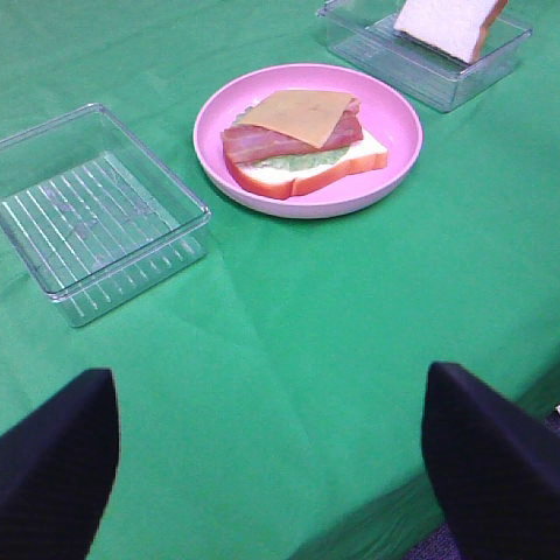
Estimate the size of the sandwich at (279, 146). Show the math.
Physical size ~ 12.8 cm
Edges: (227, 165), (357, 119)
Size in pixels = sqrt((357 - 227)**2 + (165 - 119)**2) = 138 px
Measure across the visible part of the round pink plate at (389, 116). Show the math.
Physical size ~ 20.7 cm
Edges: (194, 140), (421, 140)
Size in pixels = 421 - 194 = 227 px
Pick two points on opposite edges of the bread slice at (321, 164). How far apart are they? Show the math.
Physical size ~ 13.9 cm
Edges: (237, 182), (386, 151)
Size in pixels = sqrt((386 - 237)**2 + (182 - 151)**2) = 152 px
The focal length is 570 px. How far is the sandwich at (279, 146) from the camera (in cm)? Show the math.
Distance = focal length * physical size / size in pixels = 570 * 12.8 / 138 = 52.9 cm
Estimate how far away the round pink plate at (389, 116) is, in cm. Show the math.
Distance = focal length * physical size / size in pixels = 570 * 20.7 / 227 = 52.0 cm
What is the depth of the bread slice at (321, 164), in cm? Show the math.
Distance = focal length * physical size / size in pixels = 570 * 13.9 / 152 = 52.1 cm
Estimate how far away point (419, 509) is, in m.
0.40
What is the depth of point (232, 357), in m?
0.41
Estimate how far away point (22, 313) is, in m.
0.44
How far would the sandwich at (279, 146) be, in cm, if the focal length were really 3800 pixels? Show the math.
Distance = focal length * physical size / size in pixels = 3800 * 12.8 / 138 = 352.5 cm
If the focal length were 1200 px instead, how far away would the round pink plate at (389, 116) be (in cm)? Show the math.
Distance = focal length * physical size / size in pixels = 1200 * 20.7 / 227 = 109.4 cm
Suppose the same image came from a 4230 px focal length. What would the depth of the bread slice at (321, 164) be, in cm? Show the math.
Distance = focal length * physical size / size in pixels = 4230 * 13.9 / 152 = 386.8 cm
